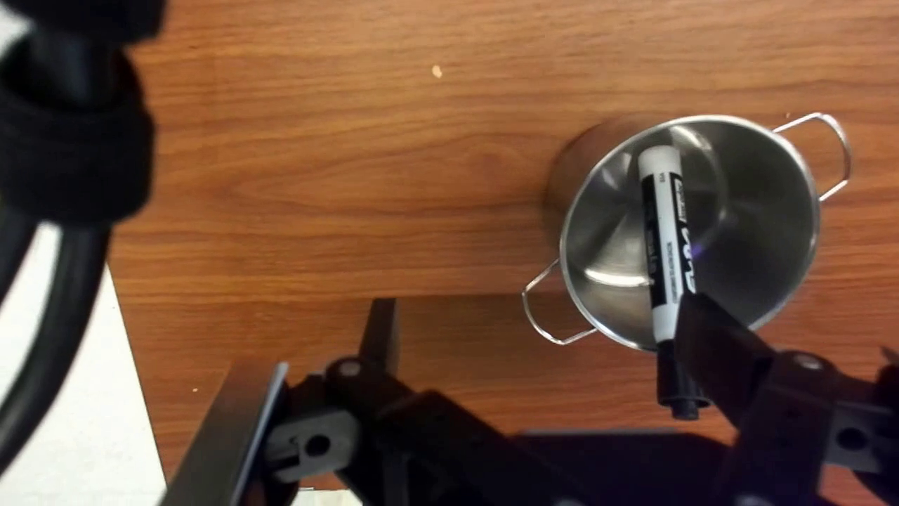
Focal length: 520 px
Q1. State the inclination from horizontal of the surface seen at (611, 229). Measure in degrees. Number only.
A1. 3

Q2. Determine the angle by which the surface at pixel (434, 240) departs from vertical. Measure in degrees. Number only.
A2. 90

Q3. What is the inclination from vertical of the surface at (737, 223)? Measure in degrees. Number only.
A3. 4

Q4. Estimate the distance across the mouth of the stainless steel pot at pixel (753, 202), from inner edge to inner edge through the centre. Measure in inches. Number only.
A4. 3.5

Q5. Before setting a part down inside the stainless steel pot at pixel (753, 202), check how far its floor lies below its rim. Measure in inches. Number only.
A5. 2.6

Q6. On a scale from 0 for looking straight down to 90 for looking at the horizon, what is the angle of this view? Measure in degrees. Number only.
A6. 18

